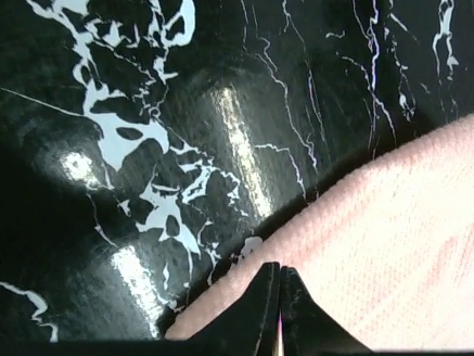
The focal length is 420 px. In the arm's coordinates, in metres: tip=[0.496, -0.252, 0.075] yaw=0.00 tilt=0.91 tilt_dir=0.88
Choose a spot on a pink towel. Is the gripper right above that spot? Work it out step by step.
Pink towel: pixel (391, 251)
Where the gripper would land: (200, 240)
Gap right in the image ≈ 0.126 m
Gap up in the image ≈ -0.025 m
Image right, in the arm's axes = (cos(yaw), sin(yaw)) = (cos(0.00), sin(0.00)) = (1.000, 0.000)
Image up, in the arm's axes = (-sin(yaw), cos(yaw)) = (0.000, 1.000)
Move = gap right × image right + gap up × image up = 0.126 × (1.000, 0.000) + (-0.025) × (0.000, 1.000) = (0.126, -0.025) m
Goal = tip + move = (0.496, -0.252) + (0.126, -0.025) = (0.622, -0.277) m
Distance to move = √(0.126² + (-0.025)²) = 0.128 m
Lined up (within 0.02 m)? 0.128 ≥ 0.02, so no
